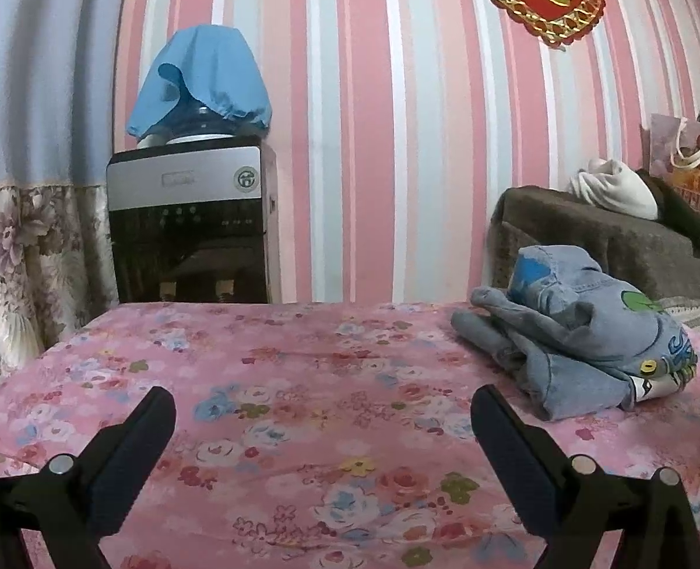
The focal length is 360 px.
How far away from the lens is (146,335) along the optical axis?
43.4 cm

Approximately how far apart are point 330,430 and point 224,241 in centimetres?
52.6

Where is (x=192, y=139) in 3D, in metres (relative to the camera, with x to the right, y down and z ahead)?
(-0.350, -0.332, 0.714)

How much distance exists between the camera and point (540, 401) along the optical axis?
0.870ft

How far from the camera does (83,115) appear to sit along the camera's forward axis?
2.336ft

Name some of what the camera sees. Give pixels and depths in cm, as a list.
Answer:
- blue cloth (202, 78): 65.8 cm
- floral pink cover (295, 475): 22.0 cm

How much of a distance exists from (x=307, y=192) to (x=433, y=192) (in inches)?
14.25

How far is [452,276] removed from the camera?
107.9 centimetres

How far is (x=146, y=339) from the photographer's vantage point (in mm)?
421

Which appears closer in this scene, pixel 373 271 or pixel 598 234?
pixel 598 234

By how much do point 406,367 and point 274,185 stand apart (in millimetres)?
730

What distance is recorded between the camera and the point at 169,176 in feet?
2.08

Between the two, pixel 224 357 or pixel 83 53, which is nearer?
pixel 224 357

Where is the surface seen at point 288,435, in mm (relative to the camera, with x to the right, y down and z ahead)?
(-47, 120, 264)

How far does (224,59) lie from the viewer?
2.171ft

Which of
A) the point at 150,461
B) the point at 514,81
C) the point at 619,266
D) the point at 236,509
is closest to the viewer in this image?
the point at 150,461

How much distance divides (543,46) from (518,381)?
1177 millimetres

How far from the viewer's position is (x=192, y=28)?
61.6 centimetres
